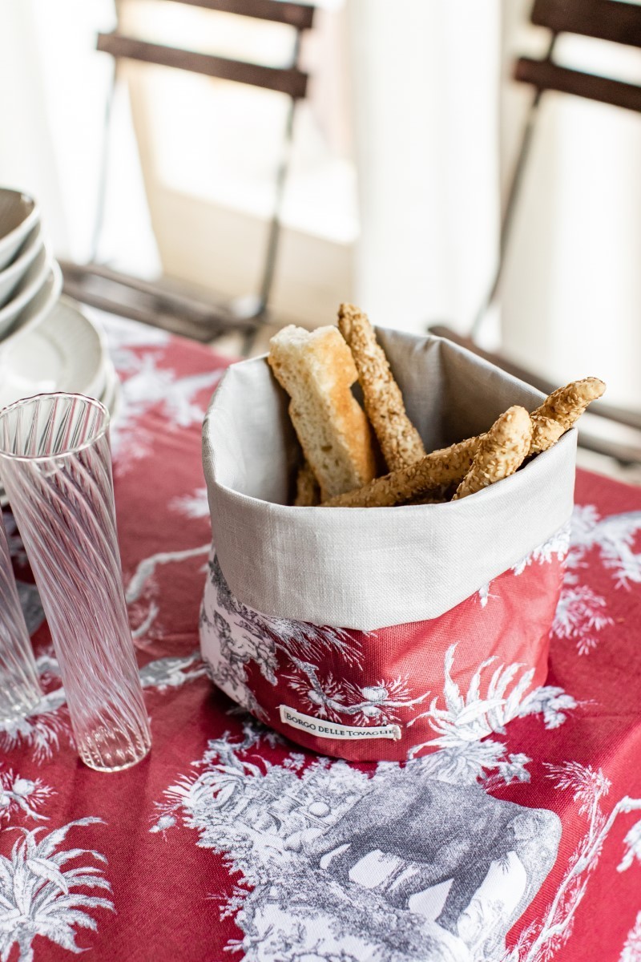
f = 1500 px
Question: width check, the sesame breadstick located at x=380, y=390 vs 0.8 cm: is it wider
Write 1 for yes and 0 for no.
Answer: 1

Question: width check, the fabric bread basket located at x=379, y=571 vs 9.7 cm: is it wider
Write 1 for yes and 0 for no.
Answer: 1

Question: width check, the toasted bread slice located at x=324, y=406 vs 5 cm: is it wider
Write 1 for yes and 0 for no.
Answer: 0

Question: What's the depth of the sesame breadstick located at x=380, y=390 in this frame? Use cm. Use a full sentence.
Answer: The sesame breadstick located at x=380, y=390 appears at a camera distance of 80.5 cm.

